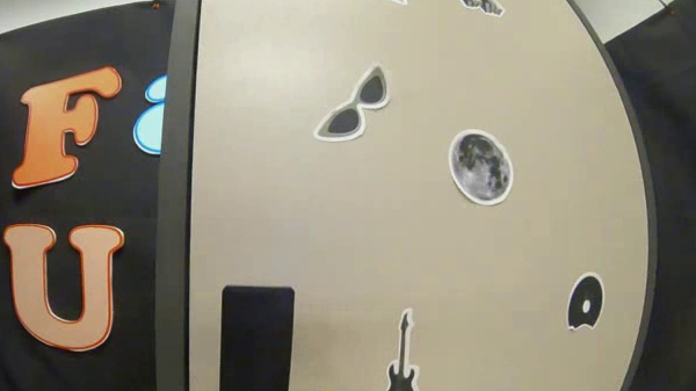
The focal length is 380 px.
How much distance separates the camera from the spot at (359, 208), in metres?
around 0.197 metres

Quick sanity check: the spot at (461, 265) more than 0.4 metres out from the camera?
nope

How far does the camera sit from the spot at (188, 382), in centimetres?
around 15.7 centimetres

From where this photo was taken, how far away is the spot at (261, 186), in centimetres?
around 18.6 centimetres

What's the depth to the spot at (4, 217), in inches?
around 22.4 inches

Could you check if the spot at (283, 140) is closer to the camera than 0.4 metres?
yep

